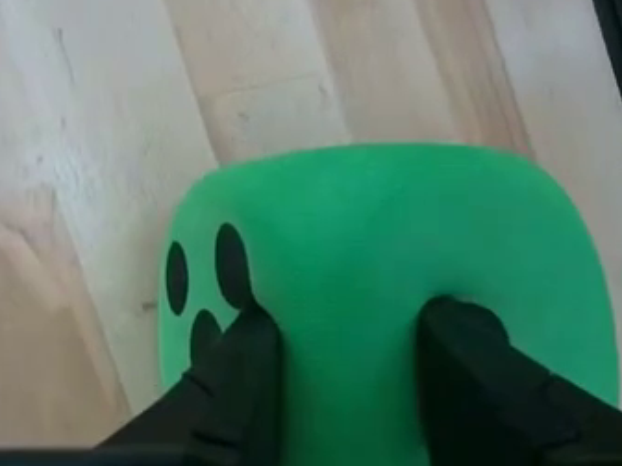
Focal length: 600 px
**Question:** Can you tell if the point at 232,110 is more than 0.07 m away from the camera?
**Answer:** yes

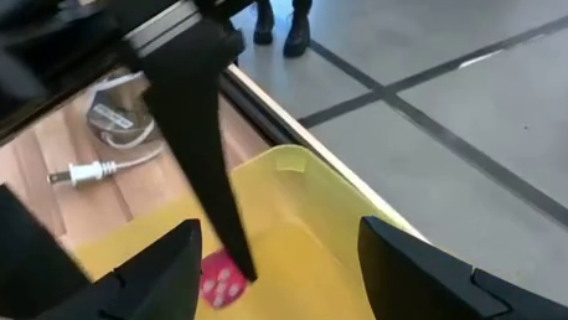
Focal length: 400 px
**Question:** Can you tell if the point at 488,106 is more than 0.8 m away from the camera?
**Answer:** yes

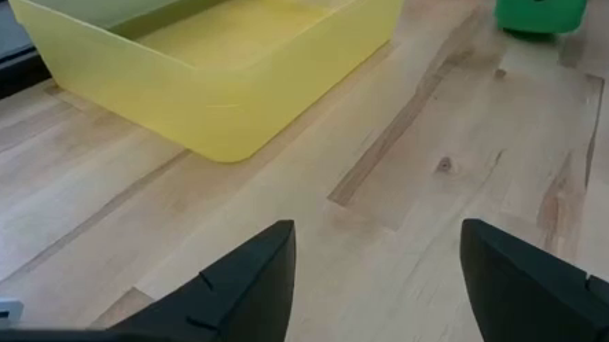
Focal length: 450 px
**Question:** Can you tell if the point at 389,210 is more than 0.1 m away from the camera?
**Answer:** yes

